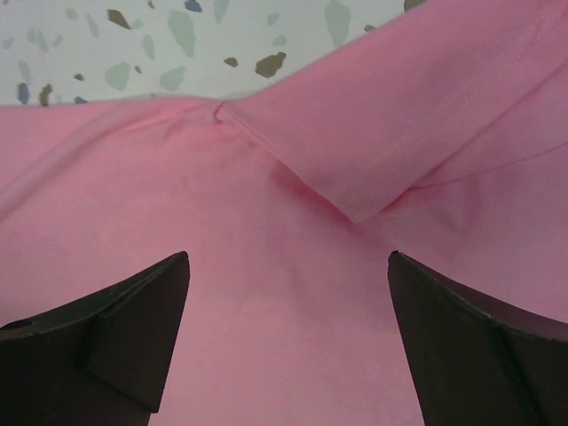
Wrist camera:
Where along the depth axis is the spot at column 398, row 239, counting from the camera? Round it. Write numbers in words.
twenty centimetres
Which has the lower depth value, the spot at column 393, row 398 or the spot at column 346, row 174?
the spot at column 346, row 174
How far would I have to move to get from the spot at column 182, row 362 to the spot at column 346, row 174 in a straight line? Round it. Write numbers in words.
twenty-one centimetres
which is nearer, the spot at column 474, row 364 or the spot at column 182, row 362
the spot at column 474, row 364
